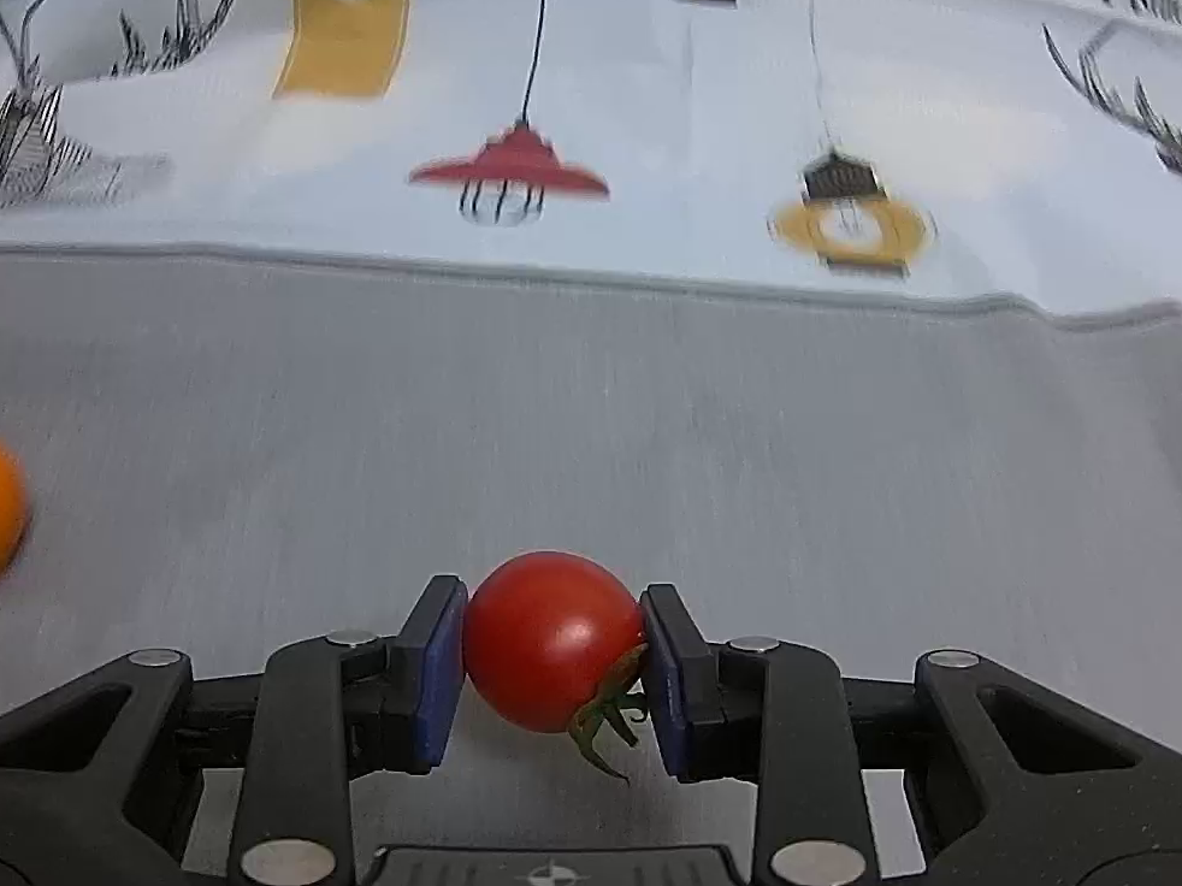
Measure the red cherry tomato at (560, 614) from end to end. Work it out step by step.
True size ≈ 2.7 cm
Endpoints: (485, 699), (602, 568)
Apparent size = √((602 - 485)² + (699 - 568)²) = 176 px
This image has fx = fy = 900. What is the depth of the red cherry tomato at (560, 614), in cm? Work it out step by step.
Depth = focal length × true size / apparent size = 900 × 2.7 / 176 = 13.8 cm
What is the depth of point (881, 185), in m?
0.349
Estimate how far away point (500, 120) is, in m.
0.386
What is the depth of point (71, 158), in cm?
37.6
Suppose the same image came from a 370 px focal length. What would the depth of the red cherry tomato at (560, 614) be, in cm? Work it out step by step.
Depth = focal length × true size / apparent size = 370 × 2.7 / 176 = 5.7 cm
